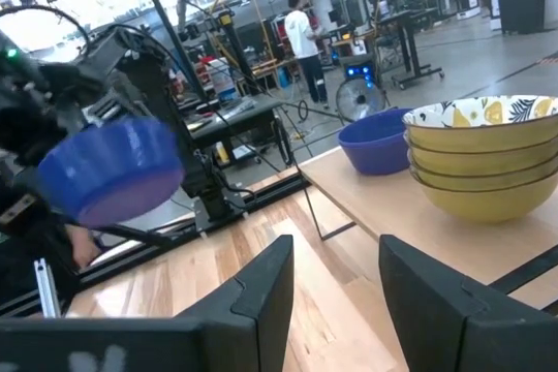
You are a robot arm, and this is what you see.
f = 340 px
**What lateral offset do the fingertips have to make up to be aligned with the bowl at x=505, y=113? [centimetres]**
It comes to 16.6 centimetres right.

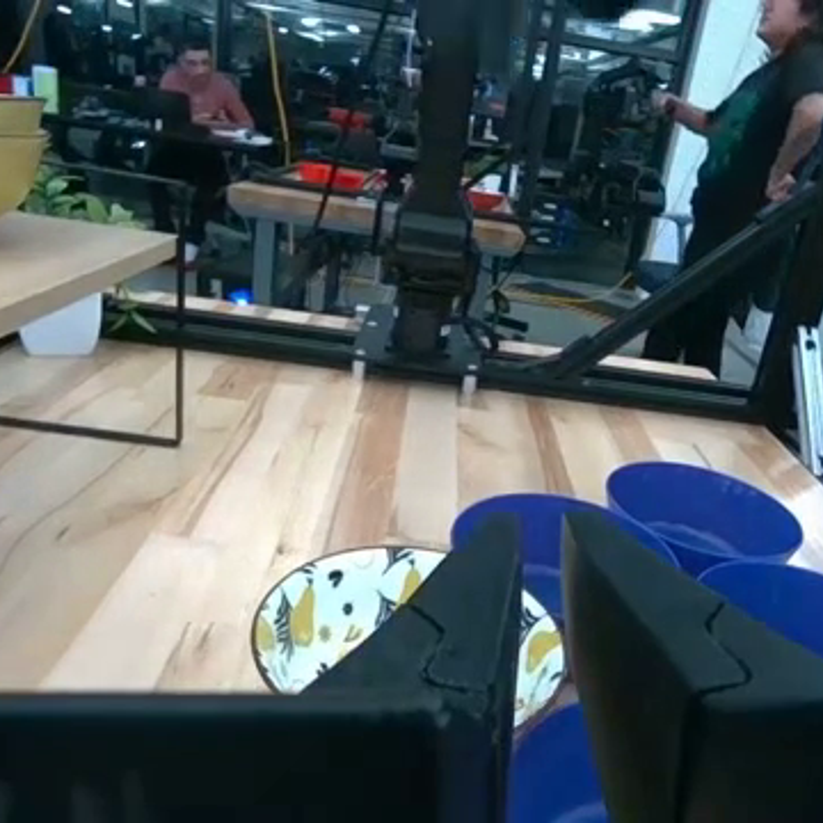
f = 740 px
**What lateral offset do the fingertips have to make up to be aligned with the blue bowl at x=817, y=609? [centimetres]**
It comes to 17.6 centimetres right.

